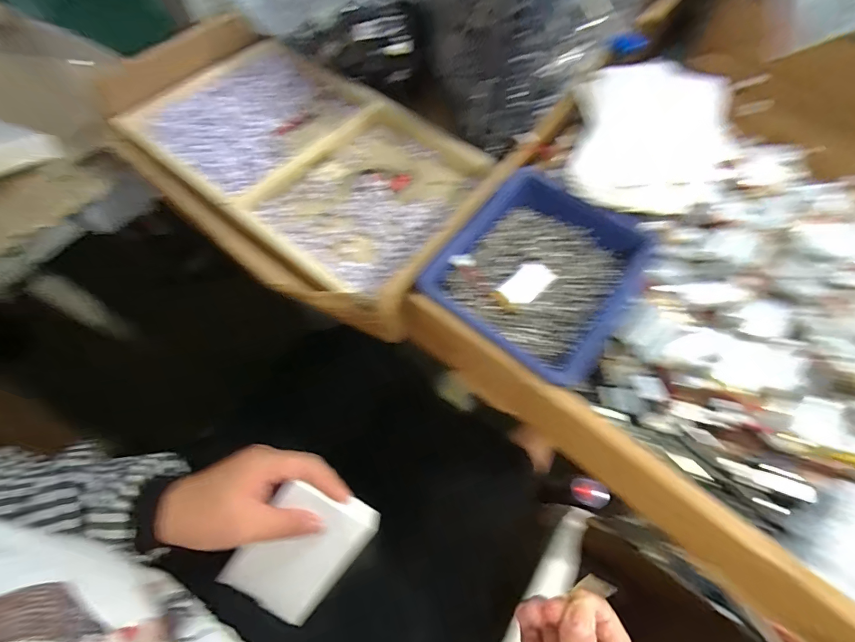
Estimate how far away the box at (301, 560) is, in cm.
29.5
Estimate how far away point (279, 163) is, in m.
0.347
